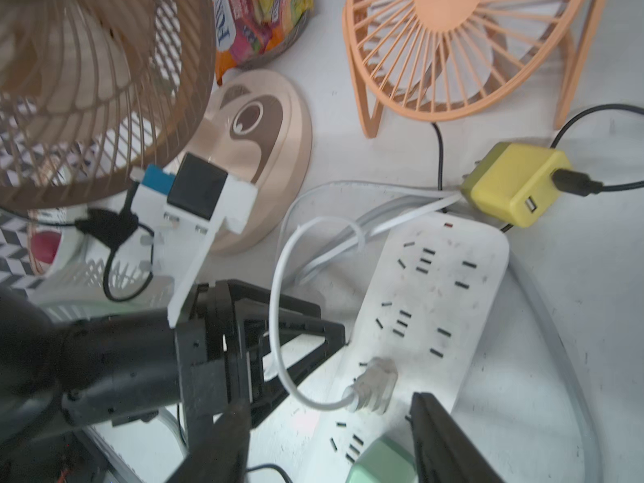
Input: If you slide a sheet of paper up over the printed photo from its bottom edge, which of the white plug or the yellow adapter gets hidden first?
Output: the white plug
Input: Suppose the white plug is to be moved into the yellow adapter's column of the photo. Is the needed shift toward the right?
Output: yes
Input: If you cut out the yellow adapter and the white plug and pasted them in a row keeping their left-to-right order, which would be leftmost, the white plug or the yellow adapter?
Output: the white plug
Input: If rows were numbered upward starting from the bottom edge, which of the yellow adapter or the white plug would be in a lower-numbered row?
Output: the white plug
